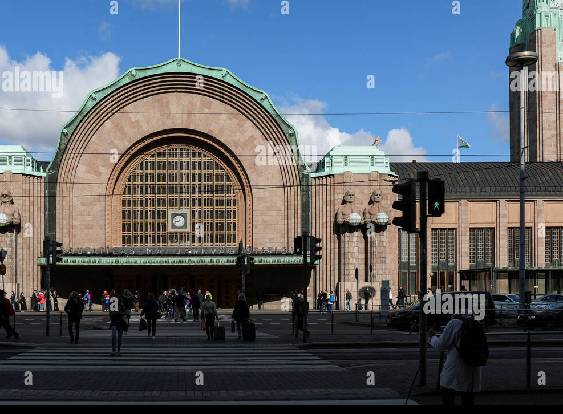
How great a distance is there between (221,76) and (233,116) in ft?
9.14

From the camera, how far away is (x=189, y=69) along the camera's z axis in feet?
161

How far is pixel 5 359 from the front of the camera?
696 inches

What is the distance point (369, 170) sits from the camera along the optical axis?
49.0 metres

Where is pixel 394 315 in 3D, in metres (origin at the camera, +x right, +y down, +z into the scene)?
(4.53, 4.35, 29.52)

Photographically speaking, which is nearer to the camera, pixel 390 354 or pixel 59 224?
pixel 390 354

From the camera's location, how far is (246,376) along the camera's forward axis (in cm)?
1454

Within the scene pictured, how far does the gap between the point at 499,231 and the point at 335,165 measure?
13.5 m

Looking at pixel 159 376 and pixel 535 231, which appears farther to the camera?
pixel 535 231

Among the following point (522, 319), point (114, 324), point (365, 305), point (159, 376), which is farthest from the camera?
point (365, 305)

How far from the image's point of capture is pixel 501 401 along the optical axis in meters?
11.5

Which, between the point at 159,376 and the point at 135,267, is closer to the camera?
the point at 159,376

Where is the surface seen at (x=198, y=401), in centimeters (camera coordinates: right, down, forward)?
(-129, 303, 1151)

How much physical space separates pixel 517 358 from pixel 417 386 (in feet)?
21.1

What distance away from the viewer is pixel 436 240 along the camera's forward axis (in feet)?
174

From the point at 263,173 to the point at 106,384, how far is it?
37.4 metres

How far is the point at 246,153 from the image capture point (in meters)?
50.0

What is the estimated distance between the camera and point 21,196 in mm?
47508

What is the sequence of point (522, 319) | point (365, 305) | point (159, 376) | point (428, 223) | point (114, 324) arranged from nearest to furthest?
point (159, 376), point (114, 324), point (522, 319), point (365, 305), point (428, 223)

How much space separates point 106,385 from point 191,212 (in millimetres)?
37552

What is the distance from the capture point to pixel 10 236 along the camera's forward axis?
47.1 metres

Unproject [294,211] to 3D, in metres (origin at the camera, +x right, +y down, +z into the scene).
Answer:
(0.86, 0.33, 50.06)

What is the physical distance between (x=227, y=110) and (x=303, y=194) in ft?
25.2
